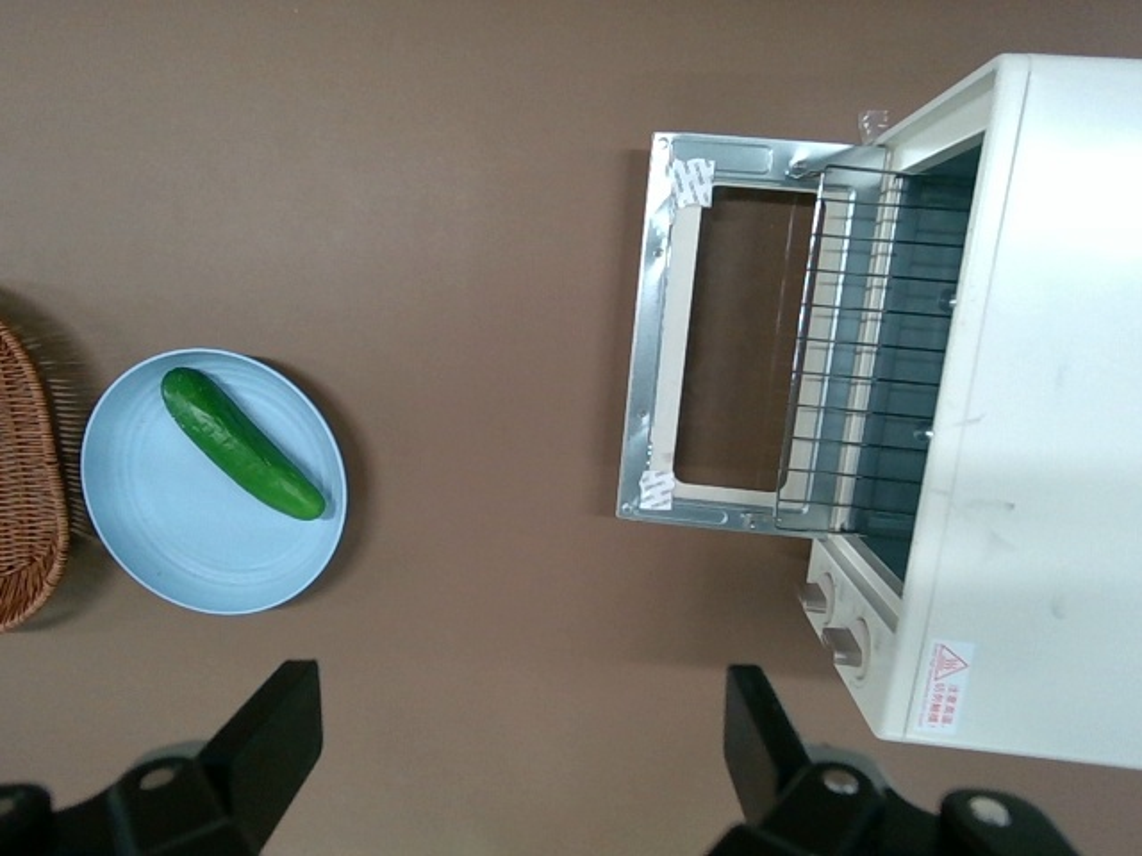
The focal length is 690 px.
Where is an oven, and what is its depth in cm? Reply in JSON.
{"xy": [885, 355], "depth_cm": 48.7}
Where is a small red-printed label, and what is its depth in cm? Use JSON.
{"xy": [950, 658], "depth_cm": 36.3}
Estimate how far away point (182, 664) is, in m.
0.62
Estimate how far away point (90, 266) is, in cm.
56.0
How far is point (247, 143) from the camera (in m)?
0.54
